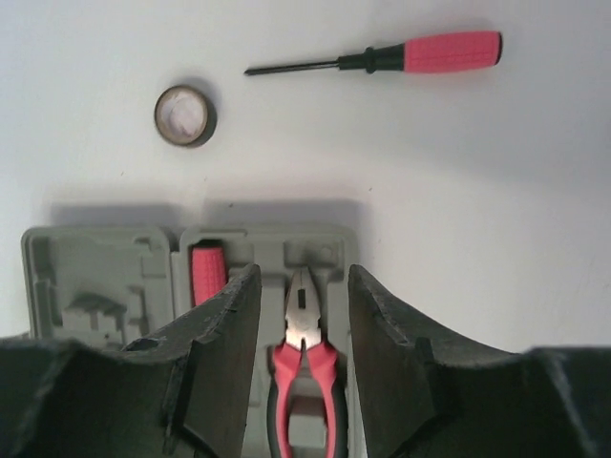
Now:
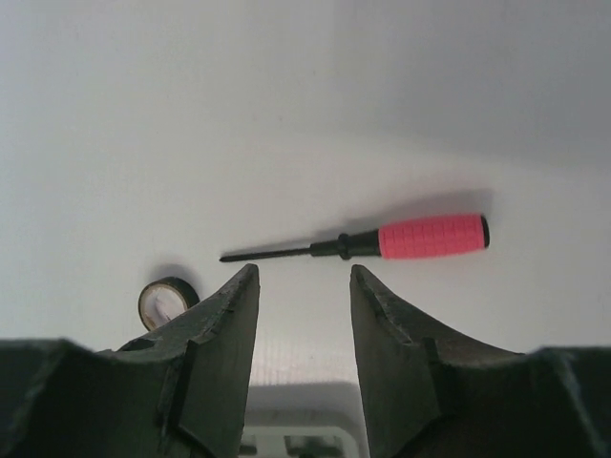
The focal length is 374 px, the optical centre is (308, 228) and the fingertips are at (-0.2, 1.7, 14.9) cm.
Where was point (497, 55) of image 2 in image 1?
out of view
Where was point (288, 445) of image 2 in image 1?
[286, 256]
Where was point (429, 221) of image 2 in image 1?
[451, 37]
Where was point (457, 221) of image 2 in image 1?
[477, 38]
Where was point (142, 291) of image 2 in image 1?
[161, 96]
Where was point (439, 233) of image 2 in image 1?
[459, 49]
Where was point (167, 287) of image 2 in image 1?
[188, 92]
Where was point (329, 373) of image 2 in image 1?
[341, 191]
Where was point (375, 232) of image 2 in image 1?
[401, 46]
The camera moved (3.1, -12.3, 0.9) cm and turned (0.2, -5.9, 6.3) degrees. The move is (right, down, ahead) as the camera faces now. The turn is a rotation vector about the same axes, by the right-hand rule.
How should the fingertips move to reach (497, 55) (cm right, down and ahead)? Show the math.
Same point in image 1: out of view, so can't triangulate
Depth ≈ 19.3 cm
Right of the camera ≈ 9.9 cm
Down from the camera ≈ -9.0 cm
From the fingertips = (right, down, depth) - fingertips = (9.9, -9.0, 19.3) - (-0.2, 1.7, 14.9) = (10.1, -10.7, 4.4) cm
Between the fingers? no
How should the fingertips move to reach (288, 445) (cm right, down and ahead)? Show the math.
Same point in image 1: (286, 256)
Lens distortion: small
Corrected for the turn = (286, 256) rotated by (-0.2, 5.9, -6.3) degrees = (328, 257)
Parallax in y = 257 - 445 = -188 px
Pixels from centre = 257 - 228 = 29 px
Depth = (focal length · move down - pixels from centre · move ahead) / parallax = (374 · (-12.3) - 29 · 0.9) / (-188) = (-4600.2 - 26.1) / (-188) = -4626.3 / (-188) = 24.6 cm
Right of the camera = (x - centre x) · depth / focal length = (288 - 308) · 24.6 / 374 = -1.3 cm
Down from the camera = (y - centre y) · depth / focal length = (445 - 228) · 24.6 / 374 = 14.3 cm
From the fingertips = (right, down, depth) - fingertips = (-1.3, 14.3, 24.6) - (-0.2, 1.7, 14.9) = (-1.1, 12.6, 9.7) cm
Between the fingers? no
